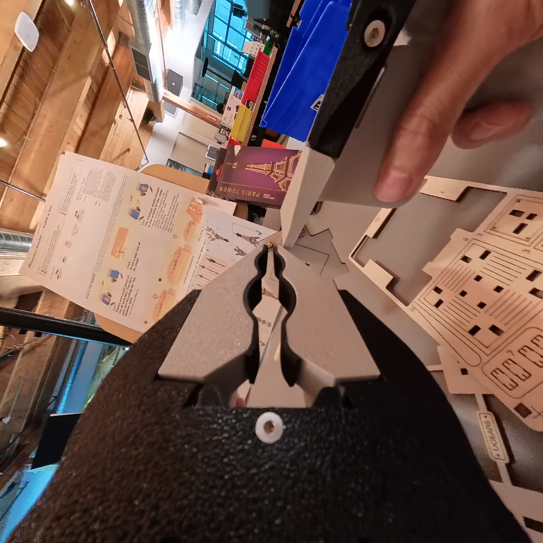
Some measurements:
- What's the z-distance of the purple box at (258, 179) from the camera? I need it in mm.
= 375
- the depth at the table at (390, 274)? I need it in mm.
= 180
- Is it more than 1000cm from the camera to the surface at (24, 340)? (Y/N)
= N.
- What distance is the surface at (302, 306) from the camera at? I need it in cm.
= 8.8
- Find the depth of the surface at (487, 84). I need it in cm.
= 9.1
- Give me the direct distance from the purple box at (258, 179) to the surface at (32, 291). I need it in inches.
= 189.2
